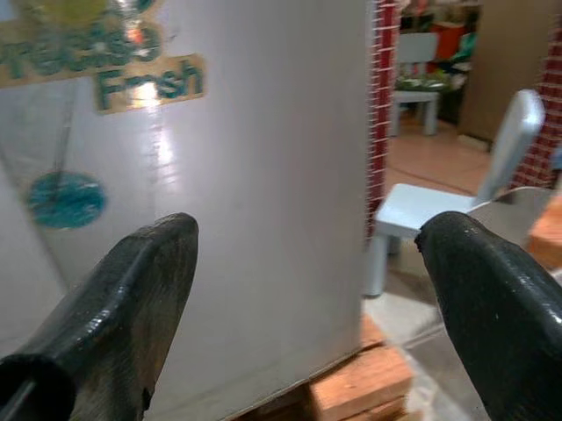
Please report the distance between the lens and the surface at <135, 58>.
33.3 cm, roughly.
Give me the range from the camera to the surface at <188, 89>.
36.6 cm or so.
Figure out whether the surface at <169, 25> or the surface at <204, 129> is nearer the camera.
Pretty sure it's the surface at <169, 25>.
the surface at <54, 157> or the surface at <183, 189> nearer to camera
The surface at <54, 157> is nearer.
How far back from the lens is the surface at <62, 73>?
Approximately 31.5 cm.
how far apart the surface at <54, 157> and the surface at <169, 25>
The distance is about 16.9 cm.
